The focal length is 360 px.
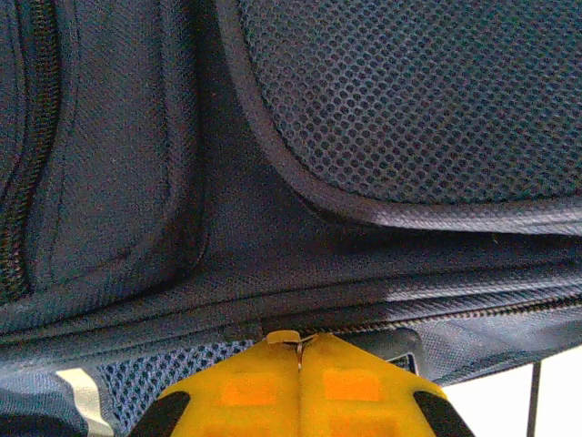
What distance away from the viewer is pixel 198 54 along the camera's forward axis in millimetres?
87

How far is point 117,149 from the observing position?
84 mm

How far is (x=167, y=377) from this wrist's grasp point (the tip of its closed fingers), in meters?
0.038

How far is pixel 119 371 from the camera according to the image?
0.104 m

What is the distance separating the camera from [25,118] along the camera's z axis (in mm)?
91

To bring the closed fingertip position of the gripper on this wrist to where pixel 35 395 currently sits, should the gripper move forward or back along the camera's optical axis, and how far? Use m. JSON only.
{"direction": "forward", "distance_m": 0.024}

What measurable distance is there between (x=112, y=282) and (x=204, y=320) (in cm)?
2.2

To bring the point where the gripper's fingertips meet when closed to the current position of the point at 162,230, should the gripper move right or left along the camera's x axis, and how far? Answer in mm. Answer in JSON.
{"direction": "left", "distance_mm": 30}

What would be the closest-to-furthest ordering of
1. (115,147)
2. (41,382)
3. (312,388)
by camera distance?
(312,388), (115,147), (41,382)

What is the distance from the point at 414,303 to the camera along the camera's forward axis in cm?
7.9

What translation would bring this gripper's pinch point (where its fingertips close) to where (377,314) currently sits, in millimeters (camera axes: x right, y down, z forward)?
(17, -14, -13)

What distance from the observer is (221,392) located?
66mm

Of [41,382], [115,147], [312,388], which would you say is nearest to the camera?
[312,388]

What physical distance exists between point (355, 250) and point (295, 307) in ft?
0.062

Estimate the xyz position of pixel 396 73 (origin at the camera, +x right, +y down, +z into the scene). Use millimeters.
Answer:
(21, -30, 71)

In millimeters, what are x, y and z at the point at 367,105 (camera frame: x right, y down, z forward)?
(15, -23, 70)

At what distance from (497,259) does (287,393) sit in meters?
0.051

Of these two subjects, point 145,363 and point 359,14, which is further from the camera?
point 145,363

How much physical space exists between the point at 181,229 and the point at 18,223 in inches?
1.65

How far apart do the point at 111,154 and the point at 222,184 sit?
2.7 centimetres

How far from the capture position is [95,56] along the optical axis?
91mm

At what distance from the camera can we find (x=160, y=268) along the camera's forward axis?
3.17 inches

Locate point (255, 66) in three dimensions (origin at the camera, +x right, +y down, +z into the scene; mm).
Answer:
(-7, -31, 72)

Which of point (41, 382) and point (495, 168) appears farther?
point (41, 382)

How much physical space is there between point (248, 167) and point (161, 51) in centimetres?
3.4

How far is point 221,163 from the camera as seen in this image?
0.090m

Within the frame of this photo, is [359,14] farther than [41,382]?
No
